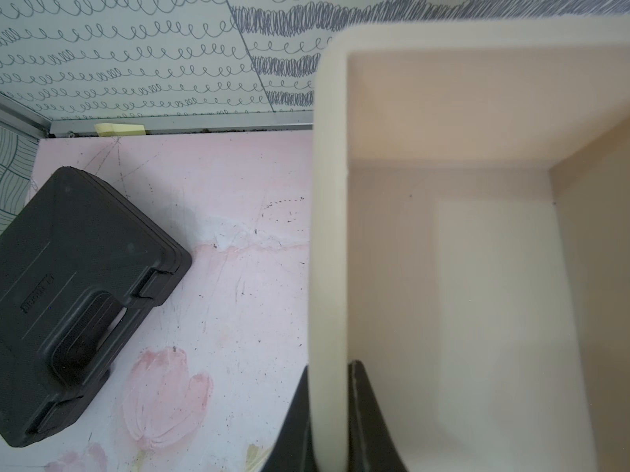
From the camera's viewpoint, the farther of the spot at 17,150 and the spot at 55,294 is the spot at 17,150.
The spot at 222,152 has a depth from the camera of 385 millimetres.
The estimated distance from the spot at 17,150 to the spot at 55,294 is 292 millimetres.
